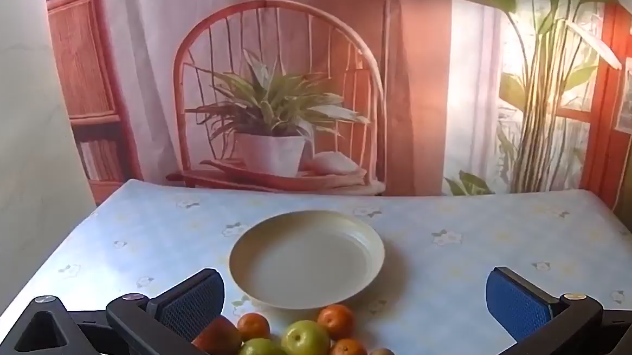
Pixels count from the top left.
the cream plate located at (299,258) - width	19 centimetres.
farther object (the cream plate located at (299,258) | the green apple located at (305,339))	The cream plate.
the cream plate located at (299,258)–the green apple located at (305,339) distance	17 centimetres.
